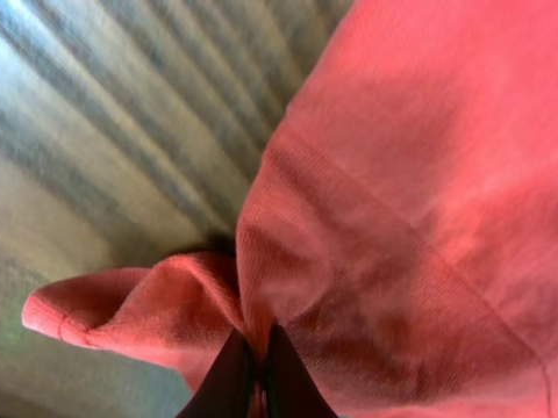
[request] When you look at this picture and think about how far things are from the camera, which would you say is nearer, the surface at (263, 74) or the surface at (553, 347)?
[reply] The surface at (263, 74).
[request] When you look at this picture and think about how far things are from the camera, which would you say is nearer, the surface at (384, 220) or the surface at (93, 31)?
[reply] The surface at (93, 31).
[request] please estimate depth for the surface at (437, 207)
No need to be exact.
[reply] Around 4 inches.
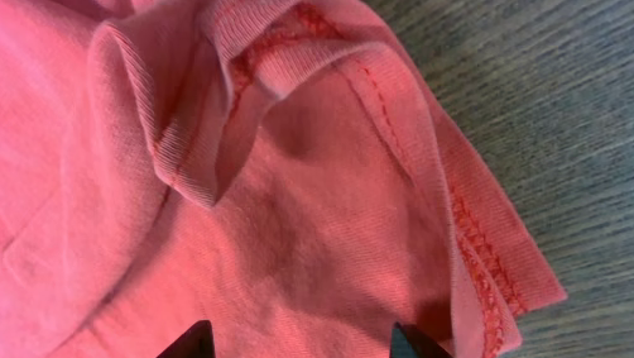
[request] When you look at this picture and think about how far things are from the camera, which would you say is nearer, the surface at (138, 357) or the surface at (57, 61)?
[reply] The surface at (57, 61).
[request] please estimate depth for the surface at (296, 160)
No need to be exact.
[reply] Around 4 inches.
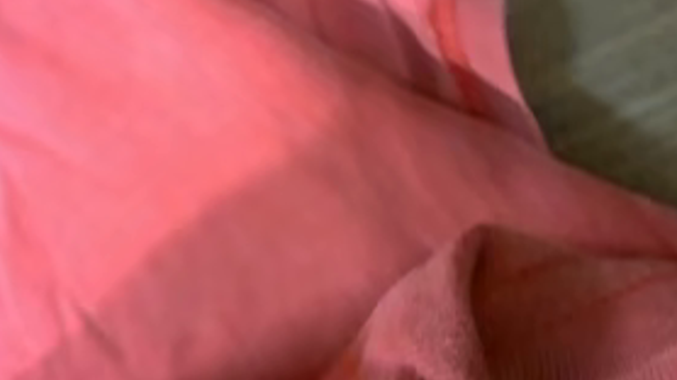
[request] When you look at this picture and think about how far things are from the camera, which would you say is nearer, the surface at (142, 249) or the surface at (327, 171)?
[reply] The surface at (327, 171).
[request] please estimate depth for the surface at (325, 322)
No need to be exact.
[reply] Around 7 inches.
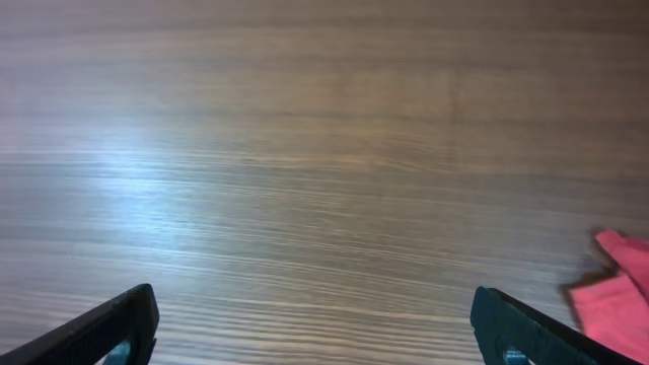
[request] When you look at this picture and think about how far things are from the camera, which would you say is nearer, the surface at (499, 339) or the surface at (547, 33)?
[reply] The surface at (499, 339).
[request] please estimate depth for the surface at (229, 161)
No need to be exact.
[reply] Around 12 inches.
